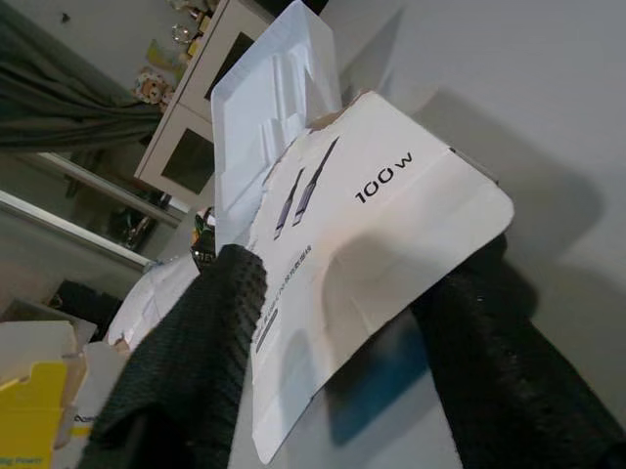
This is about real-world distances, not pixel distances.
The segment joining pixel [335, 405] and pixel [313, 203] has a length of 7.0 centimetres.
The segment joining pixel [414, 142] and pixel [209, 354] has a length of 7.5 centimetres.
The z-distance from the camera to pixel [414, 142] is 10.7 centimetres.
Pixel [280, 94] appears at a camera distance of 23.7 centimetres.
The segment joining pixel [280, 94] and pixel [197, 362] has a length of 20.2 centimetres.
Of pixel [27, 362] and pixel [209, 354], the shallower in depth is pixel [209, 354].
